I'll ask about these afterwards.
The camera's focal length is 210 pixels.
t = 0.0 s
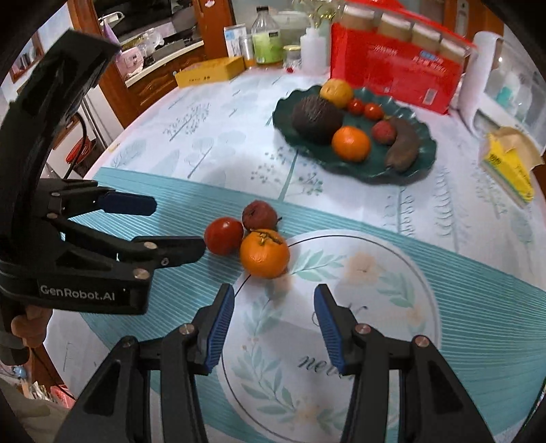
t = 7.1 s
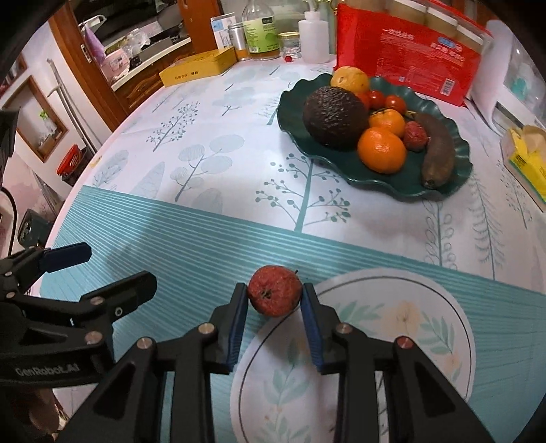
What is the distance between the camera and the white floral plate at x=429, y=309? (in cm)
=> Around 11.8 cm
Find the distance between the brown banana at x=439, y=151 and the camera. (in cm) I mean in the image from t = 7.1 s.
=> Around 13.6 cm
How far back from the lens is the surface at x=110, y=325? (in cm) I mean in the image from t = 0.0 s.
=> Around 16.2 cm
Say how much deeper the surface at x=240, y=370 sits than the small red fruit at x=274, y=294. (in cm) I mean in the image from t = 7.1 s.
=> Around 2.2 cm
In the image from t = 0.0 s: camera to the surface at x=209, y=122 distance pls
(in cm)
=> Around 30.9 cm
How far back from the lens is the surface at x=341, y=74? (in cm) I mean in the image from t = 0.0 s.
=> Around 30.6 cm
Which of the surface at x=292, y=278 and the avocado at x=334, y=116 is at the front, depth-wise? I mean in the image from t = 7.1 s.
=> The surface at x=292, y=278
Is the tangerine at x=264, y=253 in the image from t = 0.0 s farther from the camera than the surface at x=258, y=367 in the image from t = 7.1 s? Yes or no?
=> Yes
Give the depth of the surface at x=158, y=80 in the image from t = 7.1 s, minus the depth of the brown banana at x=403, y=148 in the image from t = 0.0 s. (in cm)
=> 76.9 cm
